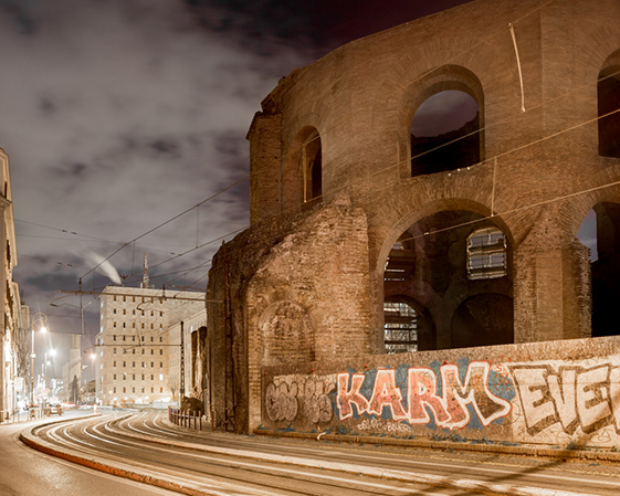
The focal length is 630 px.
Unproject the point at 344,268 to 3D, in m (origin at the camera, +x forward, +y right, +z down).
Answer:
(20.05, 1.09, 0.67)

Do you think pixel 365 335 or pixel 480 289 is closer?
pixel 365 335

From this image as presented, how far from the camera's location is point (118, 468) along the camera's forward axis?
10.1 m

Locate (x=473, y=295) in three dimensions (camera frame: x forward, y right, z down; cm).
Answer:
(3156, 815, 237)

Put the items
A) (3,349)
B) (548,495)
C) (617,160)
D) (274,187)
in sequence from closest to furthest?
1. (548,495)
2. (617,160)
3. (274,187)
4. (3,349)

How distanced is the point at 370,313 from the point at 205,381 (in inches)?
563

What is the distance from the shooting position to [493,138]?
19449mm

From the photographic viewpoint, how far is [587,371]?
37.3ft

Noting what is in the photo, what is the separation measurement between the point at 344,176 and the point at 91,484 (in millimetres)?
15121

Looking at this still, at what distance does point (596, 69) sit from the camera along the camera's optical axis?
19.4 meters

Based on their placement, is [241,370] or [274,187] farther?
[274,187]

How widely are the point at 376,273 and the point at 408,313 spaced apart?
18530 mm

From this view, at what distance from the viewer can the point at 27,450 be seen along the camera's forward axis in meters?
15.8

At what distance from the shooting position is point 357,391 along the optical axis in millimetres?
16264

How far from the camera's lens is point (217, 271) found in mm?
26758

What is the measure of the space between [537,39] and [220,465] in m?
15.4

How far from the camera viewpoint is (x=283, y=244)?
65.8 ft

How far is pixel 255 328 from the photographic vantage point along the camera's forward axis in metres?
19.8

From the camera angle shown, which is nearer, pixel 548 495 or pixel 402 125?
pixel 548 495

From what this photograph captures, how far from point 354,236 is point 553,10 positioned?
9013 mm

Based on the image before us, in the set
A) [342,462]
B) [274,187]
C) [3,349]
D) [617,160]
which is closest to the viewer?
[342,462]

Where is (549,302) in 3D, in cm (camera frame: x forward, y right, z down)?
(1773, 669, 152)

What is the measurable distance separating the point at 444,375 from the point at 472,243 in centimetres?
1949
